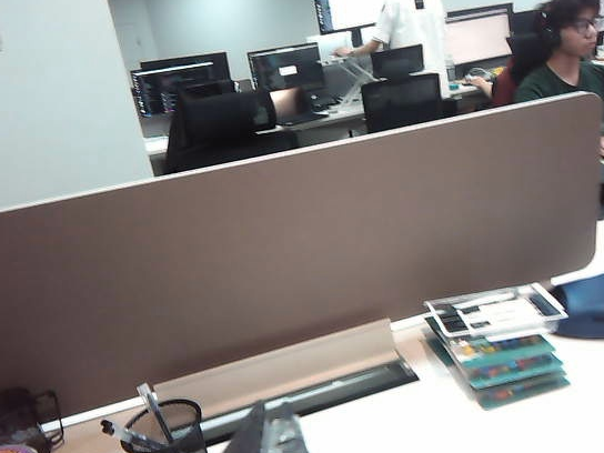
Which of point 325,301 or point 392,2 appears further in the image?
point 392,2

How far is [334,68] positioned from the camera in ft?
13.746

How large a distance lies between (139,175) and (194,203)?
1795mm

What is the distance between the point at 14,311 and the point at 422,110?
253.8 centimetres

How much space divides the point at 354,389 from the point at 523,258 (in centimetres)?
37.8

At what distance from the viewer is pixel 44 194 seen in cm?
205.2

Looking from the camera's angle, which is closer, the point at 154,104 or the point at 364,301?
the point at 364,301

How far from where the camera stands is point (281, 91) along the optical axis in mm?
3963

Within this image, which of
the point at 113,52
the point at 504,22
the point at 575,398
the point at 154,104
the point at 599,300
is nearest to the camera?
the point at 575,398

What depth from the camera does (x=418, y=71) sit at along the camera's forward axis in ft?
9.418

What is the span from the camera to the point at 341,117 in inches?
144.27

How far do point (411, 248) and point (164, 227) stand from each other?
0.381 metres

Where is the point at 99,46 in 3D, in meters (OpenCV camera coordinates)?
(-0.877, -0.783, 2.219)

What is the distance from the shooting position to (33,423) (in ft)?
2.356

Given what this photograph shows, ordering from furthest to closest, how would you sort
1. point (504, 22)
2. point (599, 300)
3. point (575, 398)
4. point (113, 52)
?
point (504, 22) > point (113, 52) > point (599, 300) > point (575, 398)

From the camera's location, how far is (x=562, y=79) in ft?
6.572

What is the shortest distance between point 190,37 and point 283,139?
3734mm

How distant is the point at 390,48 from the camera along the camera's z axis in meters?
3.025

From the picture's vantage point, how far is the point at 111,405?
2.574 ft

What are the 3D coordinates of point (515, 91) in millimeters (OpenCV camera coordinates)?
(874, -552, 2033)

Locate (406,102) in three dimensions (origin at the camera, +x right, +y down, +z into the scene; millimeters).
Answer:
(601, -710, 2859)

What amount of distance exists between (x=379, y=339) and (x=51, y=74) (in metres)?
1.849

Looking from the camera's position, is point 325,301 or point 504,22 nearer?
point 325,301
